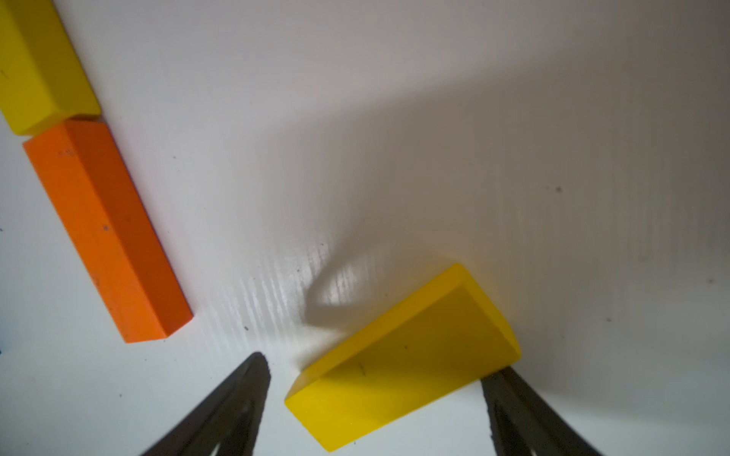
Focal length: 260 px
**You're looking through the wrist camera. How would you move to aim straight at the yellow block at (442, 341)?**
right: 0.9 in, up: 0.6 in

